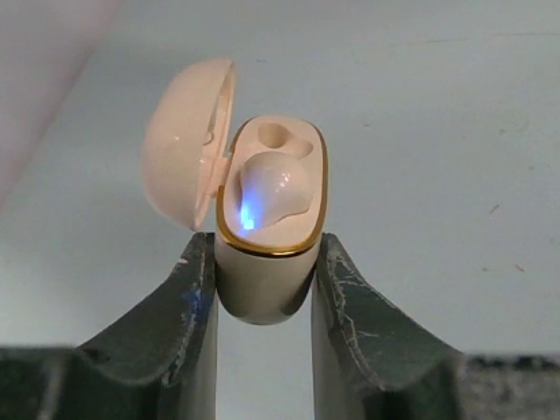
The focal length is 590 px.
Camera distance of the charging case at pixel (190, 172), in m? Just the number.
0.11
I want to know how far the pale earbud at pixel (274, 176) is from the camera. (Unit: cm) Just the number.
12
